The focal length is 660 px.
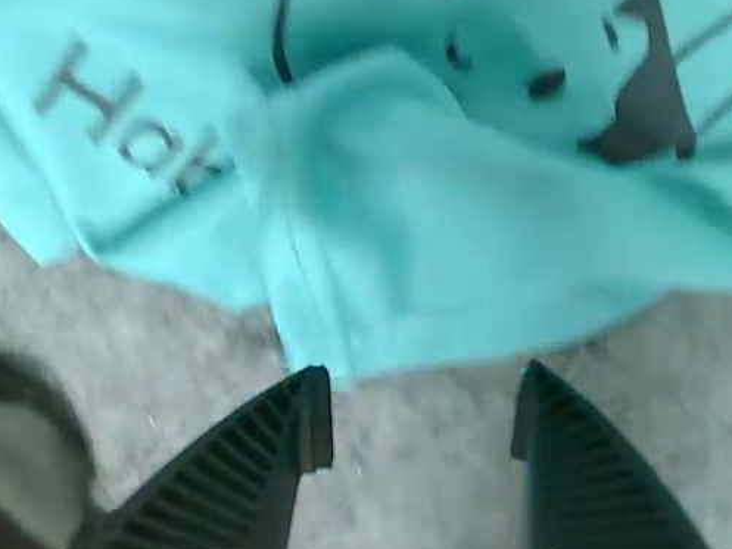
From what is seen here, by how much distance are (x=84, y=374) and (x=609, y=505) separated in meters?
0.167

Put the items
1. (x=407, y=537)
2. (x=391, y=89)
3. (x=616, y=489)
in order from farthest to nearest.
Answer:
(x=407, y=537), (x=391, y=89), (x=616, y=489)

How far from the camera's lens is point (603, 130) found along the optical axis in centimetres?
17.9

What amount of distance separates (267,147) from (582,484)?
0.113 meters

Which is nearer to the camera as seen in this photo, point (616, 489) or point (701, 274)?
point (616, 489)

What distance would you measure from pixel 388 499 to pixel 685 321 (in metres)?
0.111

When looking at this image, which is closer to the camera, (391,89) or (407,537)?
(391,89)

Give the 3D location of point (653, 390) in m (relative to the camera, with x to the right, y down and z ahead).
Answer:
(0.090, 0.037, 0.209)

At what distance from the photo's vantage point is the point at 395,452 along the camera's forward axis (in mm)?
217

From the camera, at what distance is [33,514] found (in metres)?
0.198

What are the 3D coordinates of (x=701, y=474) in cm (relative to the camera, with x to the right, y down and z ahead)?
(11.2, 6.7, 22.1)

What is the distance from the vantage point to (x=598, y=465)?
0.098m

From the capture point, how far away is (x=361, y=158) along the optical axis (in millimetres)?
172

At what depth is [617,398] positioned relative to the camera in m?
0.210

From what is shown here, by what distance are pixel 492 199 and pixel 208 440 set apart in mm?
101

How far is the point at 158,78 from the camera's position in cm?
17.1

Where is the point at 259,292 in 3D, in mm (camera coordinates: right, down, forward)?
(-30, 5, 191)

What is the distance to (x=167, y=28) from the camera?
0.546 feet

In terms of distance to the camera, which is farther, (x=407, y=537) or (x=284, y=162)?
(x=407, y=537)

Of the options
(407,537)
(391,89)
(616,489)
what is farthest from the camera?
(407,537)

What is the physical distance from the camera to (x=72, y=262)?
0.637 feet

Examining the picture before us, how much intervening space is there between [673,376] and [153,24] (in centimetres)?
18.0

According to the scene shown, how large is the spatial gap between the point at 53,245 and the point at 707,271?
0.178 metres
